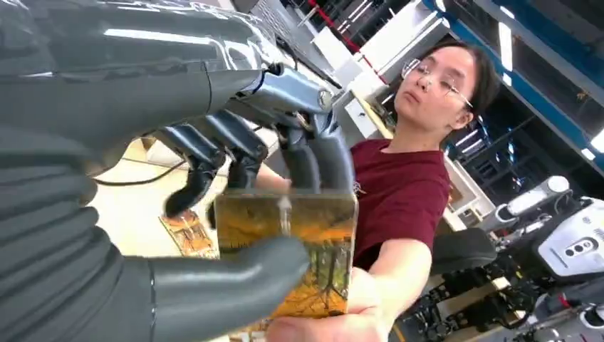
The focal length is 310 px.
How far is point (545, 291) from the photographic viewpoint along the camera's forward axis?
149.9 cm

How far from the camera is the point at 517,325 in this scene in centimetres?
157.2

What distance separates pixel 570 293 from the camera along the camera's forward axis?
138.1cm

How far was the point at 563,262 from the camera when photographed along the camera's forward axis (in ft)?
4.35

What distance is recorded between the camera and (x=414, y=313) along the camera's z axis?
6.786ft

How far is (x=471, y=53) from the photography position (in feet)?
2.02

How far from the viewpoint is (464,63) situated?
0.61 m
